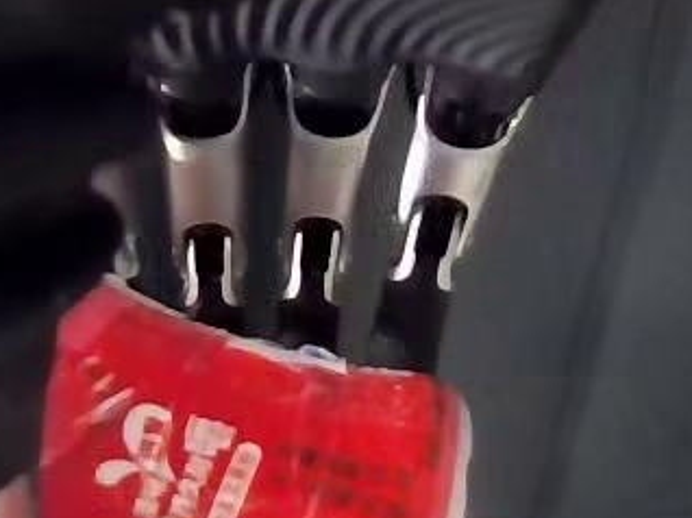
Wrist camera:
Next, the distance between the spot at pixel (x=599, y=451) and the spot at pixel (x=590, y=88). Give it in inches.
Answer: 10.6 in
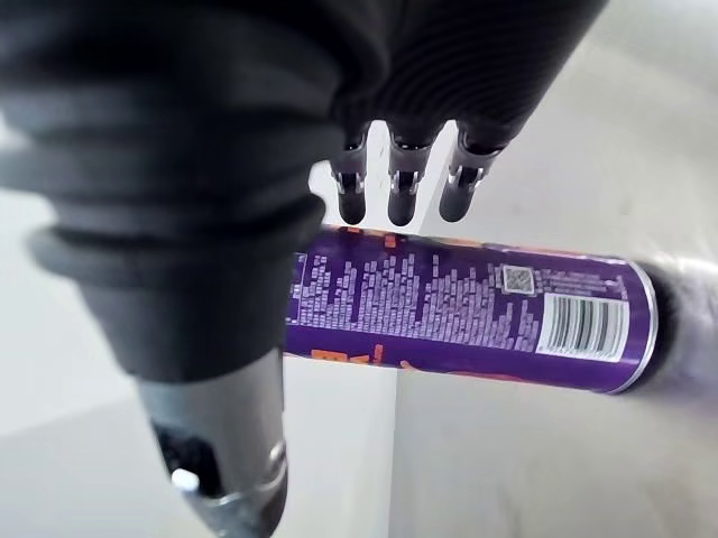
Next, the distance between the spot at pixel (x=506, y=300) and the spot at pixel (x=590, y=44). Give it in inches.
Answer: 8.1 in
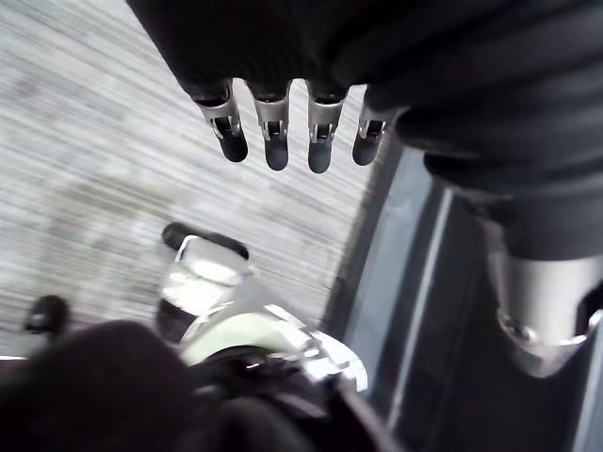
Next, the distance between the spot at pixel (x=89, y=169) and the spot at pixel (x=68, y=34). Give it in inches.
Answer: 9.7 in
